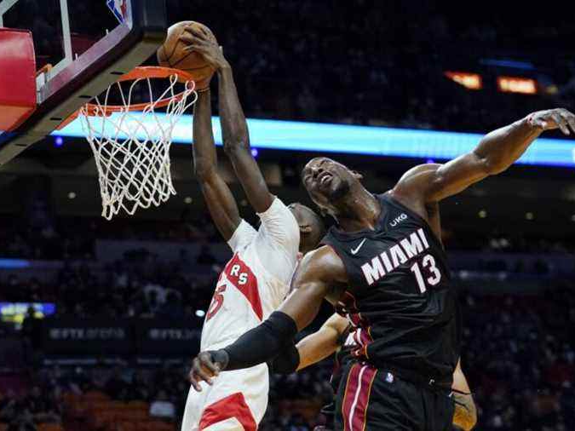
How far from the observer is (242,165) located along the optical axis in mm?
4926

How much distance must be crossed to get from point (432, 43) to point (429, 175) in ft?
65.8

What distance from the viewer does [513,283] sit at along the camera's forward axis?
22291 millimetres

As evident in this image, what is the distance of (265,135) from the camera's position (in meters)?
19.2

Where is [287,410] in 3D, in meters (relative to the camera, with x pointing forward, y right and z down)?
(14.78, 0.00, 2.69)

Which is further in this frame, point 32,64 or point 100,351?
point 100,351

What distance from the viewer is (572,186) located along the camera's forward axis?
80.8 feet

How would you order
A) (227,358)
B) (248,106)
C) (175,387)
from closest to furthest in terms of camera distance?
(227,358) → (175,387) → (248,106)

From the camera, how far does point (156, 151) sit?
5.66 m

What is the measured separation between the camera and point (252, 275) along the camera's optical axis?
4817 millimetres

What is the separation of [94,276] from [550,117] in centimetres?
1386

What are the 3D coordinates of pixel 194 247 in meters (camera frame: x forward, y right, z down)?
(20.17, -1.74, 0.60)

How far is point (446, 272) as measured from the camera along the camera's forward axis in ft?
14.0

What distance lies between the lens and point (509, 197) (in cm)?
2493

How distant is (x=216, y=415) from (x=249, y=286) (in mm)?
601

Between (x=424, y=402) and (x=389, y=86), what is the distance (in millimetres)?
17914

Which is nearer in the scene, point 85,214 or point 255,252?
point 255,252

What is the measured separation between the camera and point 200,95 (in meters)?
5.39

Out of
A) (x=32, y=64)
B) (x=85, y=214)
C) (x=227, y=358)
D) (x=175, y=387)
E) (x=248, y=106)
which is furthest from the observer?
(x=85, y=214)

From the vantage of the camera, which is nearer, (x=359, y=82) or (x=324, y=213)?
(x=324, y=213)

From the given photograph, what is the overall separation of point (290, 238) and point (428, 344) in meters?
0.97

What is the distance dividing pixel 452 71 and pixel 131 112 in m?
18.7

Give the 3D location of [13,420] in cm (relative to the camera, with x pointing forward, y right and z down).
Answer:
(1264, -322, 241)
